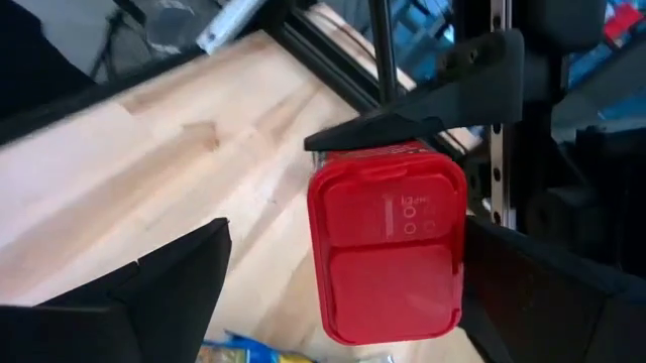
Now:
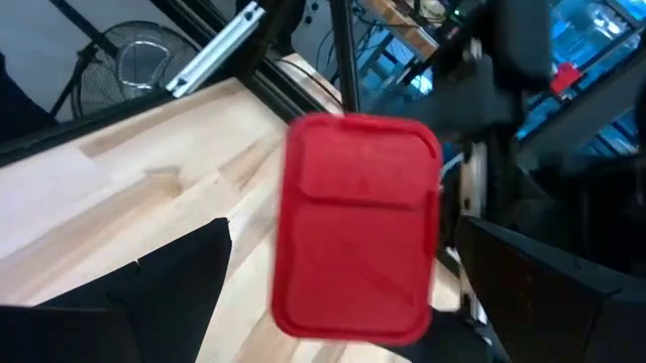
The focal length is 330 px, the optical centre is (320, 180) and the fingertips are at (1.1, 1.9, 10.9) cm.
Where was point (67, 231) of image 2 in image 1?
[119, 182]
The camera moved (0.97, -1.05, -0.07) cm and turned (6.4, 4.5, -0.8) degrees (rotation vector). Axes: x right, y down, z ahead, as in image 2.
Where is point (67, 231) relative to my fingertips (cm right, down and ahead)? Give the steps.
Same point in image 1: (119, 182)
Lens distortion: small
Without the rotation = (119, 182) rotated by (-6.4, -4.5, 0.8) degrees = (80, 217)
Shift in y = 217 - 231 = -14 px
Pixels from centre = 217 - 180 = 37 px
Depth = (focal length * move down - pixels from centre * move ahead) / shift = (330 * (-1.05) - 37 * (-0.07)) / (-14) = (-346.5 - (-2.59)) / (-14) = -343.91 / (-14) = 24.6 cm
Right of the camera: about -19.2 cm
Down from the camera: about 3.8 cm
Offset = (right, down, depth) - fingertips = (-19.2, 3.8, 24.6) - (1.1, 1.9, 10.9) = (-20.3, 1.9, 13.7) cm
Between the fingers? no
